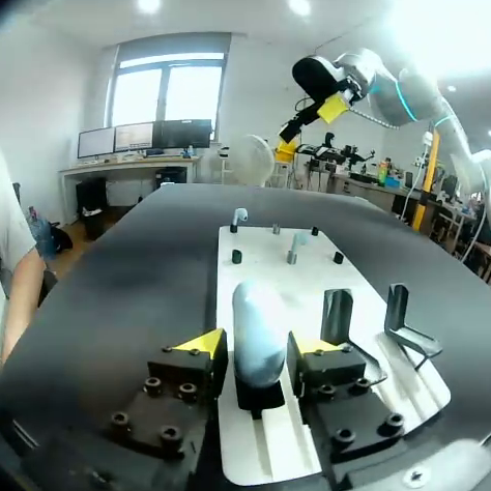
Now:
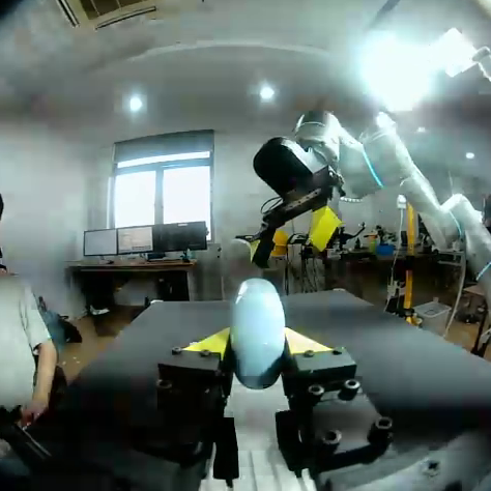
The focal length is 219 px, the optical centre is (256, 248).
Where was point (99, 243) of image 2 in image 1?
[95, 144]
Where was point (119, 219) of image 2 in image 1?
[118, 116]
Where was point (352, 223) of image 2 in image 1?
[363, 147]
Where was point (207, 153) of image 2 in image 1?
[221, 55]
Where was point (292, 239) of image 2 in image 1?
[300, 149]
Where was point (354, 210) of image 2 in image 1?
[366, 137]
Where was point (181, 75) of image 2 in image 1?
out of view
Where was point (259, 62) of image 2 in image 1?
out of view
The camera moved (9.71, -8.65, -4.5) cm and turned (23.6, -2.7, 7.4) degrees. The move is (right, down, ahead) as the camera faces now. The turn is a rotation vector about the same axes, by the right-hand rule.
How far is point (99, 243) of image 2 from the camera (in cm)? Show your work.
In image 1: (95, 144)
Lens distortion: too large to triangulate
Depth by eye ≈ 220.5 cm
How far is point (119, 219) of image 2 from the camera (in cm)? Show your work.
In image 1: (118, 116)
Lens distortion: too large to triangulate
Depth by eye ≈ 270.3 cm
